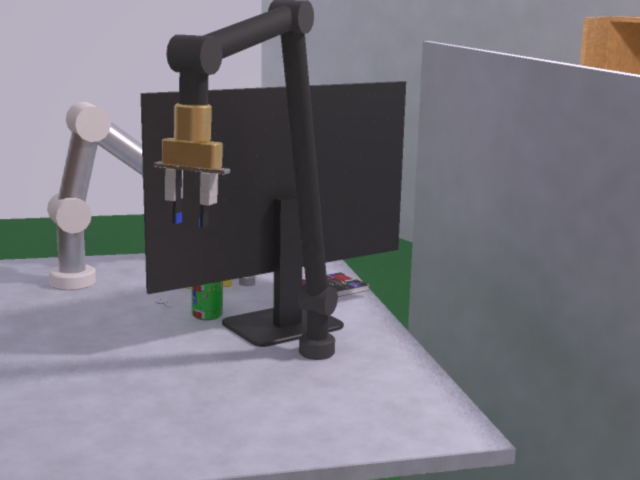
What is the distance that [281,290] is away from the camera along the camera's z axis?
184.7 cm

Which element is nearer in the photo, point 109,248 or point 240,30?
point 240,30

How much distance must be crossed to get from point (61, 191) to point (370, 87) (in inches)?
29.57

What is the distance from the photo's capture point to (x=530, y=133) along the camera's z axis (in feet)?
6.094

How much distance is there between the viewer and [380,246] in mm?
2007

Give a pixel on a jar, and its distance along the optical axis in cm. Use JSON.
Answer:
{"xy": [207, 301], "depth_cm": 191.1}

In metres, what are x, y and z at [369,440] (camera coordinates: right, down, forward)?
(0.078, 0.317, 1.428)

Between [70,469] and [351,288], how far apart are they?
3.059ft

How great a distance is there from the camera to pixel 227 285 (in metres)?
2.146

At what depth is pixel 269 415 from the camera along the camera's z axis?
59.21 inches

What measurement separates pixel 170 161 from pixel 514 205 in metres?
0.901

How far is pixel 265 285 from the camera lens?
2.166 m

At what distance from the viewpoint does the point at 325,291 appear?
170.8cm

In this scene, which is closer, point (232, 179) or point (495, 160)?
point (232, 179)

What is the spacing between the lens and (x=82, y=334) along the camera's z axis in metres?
1.835

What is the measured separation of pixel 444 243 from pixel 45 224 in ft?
14.987

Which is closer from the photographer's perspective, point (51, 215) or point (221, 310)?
point (221, 310)

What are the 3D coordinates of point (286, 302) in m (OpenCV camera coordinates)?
(-0.069, 0.129, 1.862)
